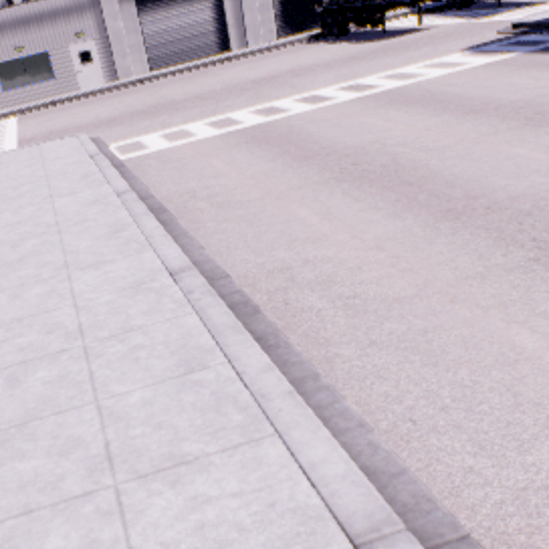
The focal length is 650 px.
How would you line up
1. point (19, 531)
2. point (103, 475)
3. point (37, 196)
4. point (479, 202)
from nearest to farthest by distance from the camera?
point (19, 531) < point (103, 475) < point (479, 202) < point (37, 196)

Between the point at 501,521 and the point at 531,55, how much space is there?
1829 centimetres

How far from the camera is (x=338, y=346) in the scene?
251 inches

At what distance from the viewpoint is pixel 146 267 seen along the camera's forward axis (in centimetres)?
849

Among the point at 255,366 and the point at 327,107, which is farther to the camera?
the point at 327,107

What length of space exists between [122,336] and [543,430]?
3.99 metres

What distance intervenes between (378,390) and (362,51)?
25853 millimetres

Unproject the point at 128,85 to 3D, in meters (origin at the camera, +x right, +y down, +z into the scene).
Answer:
(-8.31, -10.24, 36.40)

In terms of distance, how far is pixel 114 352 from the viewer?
634cm

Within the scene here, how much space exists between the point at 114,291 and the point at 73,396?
2420 mm

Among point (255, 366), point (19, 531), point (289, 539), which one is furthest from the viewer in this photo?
point (255, 366)

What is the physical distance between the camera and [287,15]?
41.4 meters

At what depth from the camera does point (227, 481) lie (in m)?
4.30

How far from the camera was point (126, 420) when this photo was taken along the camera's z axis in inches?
203

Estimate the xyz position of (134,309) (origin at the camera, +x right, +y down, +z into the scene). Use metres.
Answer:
(-1.63, 0.43, 7.26)

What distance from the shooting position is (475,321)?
6448mm

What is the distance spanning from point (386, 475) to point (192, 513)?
1.37 metres

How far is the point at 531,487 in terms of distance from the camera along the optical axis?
4322 millimetres

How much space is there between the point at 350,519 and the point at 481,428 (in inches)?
61.7

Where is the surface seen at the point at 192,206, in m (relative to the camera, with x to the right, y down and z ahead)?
(-1.54, -1.17, 11.81)

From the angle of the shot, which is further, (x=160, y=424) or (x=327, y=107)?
(x=327, y=107)

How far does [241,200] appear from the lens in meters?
11.6

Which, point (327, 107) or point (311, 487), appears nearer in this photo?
point (311, 487)
